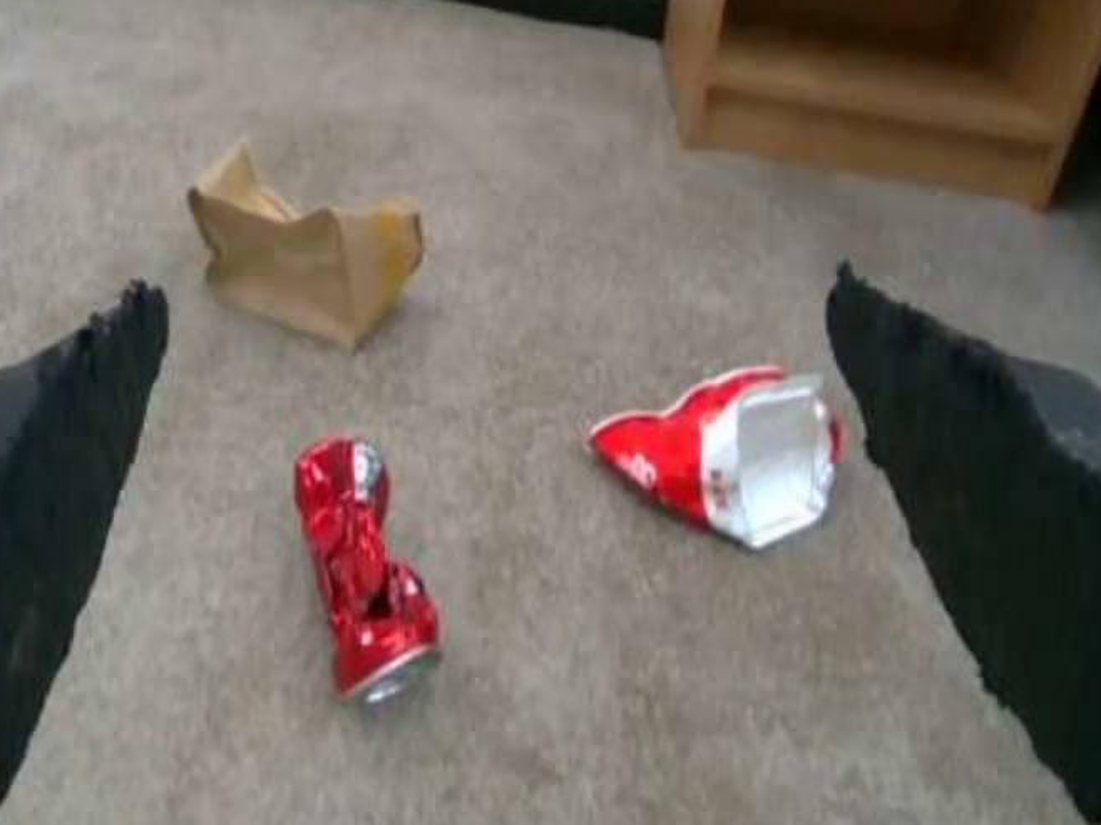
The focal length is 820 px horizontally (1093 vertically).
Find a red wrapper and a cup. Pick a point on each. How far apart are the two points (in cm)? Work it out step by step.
Red wrapper: pixel (363, 566), depth ≈ 41.4 cm
Cup: pixel (730, 459), depth ≈ 50.0 cm
Difference in the image plane ≈ 21.9 cm
Depth difference = 50.0 - 41.4 = 8.6 cm
Straight-line distance = √(difference in the image plane² + depth difference²) = √(21.9² + 8.6²) = 23.5 cm
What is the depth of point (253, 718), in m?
0.410
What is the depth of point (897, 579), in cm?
51.4
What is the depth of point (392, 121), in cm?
93.6
